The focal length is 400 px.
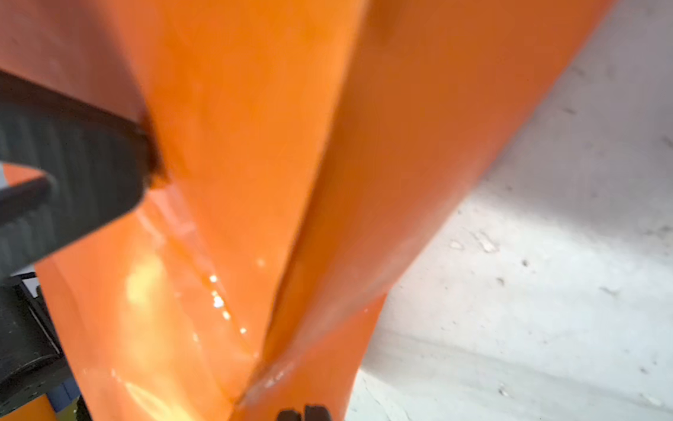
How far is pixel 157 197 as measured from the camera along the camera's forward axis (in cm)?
7.7

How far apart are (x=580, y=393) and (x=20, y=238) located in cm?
15.4

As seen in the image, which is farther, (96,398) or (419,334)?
(419,334)

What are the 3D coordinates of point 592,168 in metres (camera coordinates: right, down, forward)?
(0.062, -0.010, 0.104)

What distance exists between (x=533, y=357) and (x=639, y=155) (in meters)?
0.069

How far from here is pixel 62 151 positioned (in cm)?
6.1

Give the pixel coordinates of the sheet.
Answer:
[230,41]

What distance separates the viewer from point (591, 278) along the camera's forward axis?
0.380 ft

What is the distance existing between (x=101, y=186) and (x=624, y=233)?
120mm

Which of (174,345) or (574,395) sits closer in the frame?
(174,345)

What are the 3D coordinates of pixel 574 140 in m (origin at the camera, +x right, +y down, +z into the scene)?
(0.058, -0.016, 0.104)

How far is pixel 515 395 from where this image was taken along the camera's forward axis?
0.149 m

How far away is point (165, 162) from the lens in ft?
0.232

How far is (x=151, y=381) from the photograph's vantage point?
0.104 m

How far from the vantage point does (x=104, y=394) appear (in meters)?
0.128

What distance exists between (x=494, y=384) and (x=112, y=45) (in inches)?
6.07

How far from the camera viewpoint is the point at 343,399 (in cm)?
15.7

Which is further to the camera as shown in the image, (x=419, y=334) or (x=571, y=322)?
(x=419, y=334)
